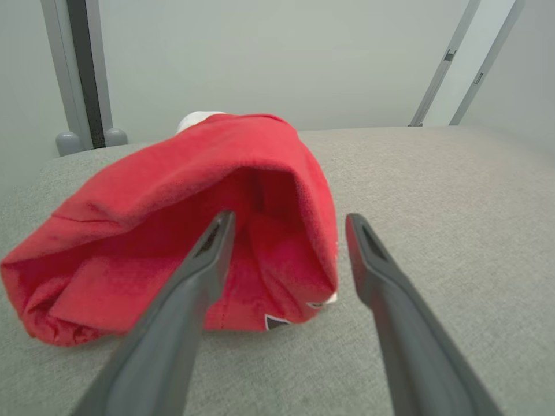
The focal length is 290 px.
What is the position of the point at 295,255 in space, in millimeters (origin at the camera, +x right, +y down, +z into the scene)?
(8, 21, 127)

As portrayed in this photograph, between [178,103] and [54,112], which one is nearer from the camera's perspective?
[54,112]

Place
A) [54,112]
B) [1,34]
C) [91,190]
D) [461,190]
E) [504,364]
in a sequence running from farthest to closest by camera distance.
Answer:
[54,112] > [1,34] > [461,190] > [504,364] > [91,190]

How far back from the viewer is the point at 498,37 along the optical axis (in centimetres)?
86.9

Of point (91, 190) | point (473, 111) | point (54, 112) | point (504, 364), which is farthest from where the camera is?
point (473, 111)

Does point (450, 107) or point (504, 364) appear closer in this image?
point (504, 364)

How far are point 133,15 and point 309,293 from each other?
0.575 meters

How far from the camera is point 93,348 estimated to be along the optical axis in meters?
0.156

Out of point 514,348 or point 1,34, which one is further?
point 1,34

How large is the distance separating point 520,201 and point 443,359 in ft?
1.439

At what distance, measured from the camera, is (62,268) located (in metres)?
0.135

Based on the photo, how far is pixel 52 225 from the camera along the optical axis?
0.405 feet

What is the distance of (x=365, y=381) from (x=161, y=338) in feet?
0.446

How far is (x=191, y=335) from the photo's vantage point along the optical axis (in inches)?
2.84

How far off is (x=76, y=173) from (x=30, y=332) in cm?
19.3

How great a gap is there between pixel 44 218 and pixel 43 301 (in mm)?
126

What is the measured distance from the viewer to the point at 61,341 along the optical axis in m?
0.139

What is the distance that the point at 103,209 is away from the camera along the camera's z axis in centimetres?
11.4

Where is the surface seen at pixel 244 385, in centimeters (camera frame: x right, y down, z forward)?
(-1.7, 9.2, 14.7)

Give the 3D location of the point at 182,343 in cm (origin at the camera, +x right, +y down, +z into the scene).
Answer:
(-2.2, 3.2, 6.7)

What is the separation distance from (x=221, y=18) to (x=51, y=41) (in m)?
0.290

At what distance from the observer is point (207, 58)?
0.586 m

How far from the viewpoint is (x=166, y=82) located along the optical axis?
0.577m
